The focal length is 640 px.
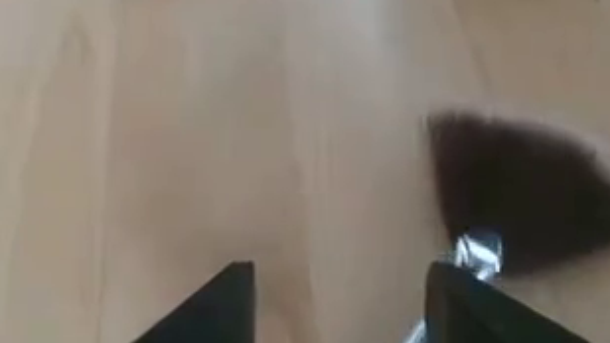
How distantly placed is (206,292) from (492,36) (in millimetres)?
111

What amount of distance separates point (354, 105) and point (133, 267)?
2.51 inches

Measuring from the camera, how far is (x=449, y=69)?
0.162 meters

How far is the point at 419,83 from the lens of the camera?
0.523 ft

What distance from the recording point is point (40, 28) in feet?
0.602

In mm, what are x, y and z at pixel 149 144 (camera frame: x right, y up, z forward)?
(-38, 6, 154)

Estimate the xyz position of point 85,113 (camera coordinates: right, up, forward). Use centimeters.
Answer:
(-5.6, 1.5, 16.2)

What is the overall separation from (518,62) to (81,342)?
0.120m

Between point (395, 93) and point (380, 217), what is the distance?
0.118 ft

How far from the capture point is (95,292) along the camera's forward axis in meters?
0.133

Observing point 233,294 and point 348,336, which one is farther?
point 348,336

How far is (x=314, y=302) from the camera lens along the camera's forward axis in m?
0.127

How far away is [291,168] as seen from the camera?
14.5 centimetres

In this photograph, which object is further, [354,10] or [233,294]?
[354,10]

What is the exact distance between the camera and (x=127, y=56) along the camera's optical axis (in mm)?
174

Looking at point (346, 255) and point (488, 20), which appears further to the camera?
point (488, 20)

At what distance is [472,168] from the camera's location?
14.4 cm
